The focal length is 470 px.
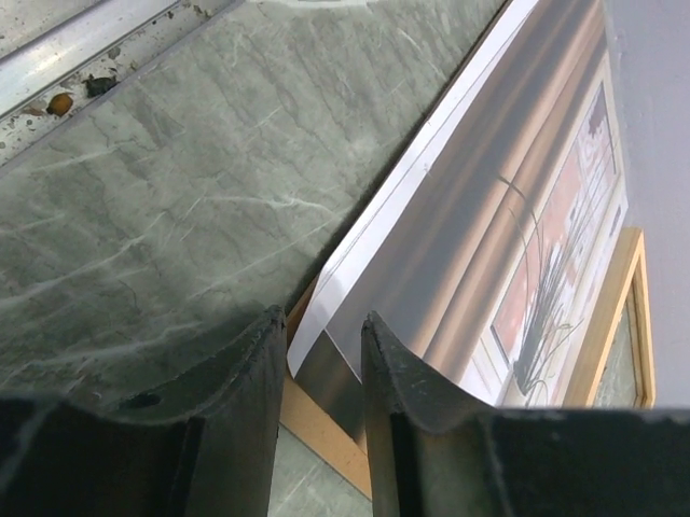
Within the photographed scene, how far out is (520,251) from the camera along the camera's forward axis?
0.297 meters

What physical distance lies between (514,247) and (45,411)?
0.287m

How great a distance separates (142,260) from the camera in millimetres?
123

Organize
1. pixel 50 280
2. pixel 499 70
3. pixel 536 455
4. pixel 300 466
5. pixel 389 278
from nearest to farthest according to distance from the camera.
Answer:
pixel 536 455 → pixel 50 280 → pixel 300 466 → pixel 389 278 → pixel 499 70

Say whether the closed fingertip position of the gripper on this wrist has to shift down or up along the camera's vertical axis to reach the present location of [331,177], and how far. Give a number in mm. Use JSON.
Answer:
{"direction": "up", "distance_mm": 48}

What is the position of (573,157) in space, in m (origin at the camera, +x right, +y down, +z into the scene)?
(0.175, -0.077, 0.356)

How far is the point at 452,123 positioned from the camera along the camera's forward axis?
8.96 inches

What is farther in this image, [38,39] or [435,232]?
[435,232]

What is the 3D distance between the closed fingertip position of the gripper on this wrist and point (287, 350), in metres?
0.020

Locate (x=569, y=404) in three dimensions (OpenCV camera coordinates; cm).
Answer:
(19.2, 12.5, 39.4)

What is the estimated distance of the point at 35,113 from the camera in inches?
4.22

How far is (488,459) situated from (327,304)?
14.1 cm

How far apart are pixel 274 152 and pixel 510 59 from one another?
7.30 inches

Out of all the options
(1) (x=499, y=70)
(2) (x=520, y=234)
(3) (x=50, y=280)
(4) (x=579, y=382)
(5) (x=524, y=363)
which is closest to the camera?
(3) (x=50, y=280)

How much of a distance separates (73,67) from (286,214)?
0.072m

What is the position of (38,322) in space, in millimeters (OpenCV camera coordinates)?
(-71, 15, 106)

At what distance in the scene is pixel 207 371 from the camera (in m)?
0.091

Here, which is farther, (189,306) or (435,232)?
(435,232)

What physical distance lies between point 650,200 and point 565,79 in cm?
27.9

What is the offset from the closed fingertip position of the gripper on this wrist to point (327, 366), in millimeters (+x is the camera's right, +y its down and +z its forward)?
(0, 22, 25)

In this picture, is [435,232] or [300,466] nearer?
[300,466]

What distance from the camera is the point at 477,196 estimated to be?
252 mm

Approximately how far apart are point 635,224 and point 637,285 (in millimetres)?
75

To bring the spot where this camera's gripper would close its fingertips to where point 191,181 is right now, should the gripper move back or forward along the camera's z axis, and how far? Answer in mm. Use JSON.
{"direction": "back", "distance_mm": 18}

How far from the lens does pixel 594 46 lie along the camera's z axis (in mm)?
380

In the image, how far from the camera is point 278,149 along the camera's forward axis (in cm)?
15.3

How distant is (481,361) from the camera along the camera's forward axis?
0.268 meters
